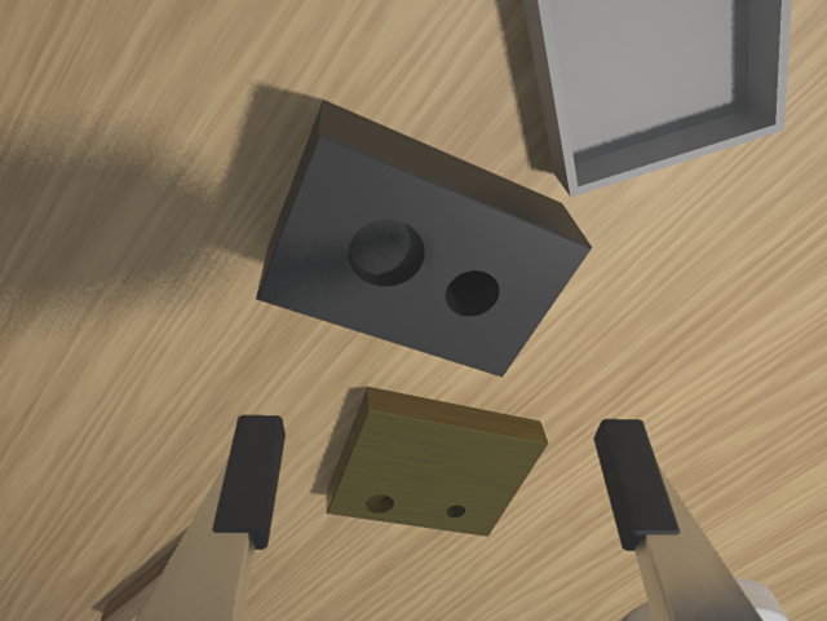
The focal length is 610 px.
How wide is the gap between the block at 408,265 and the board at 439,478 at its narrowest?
3.9 cm
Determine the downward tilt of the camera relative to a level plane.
55 degrees
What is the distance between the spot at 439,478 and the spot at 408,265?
10.6 cm
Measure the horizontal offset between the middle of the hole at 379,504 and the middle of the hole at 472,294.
11.5 cm
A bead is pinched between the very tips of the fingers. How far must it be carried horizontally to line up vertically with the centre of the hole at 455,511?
13.1 cm
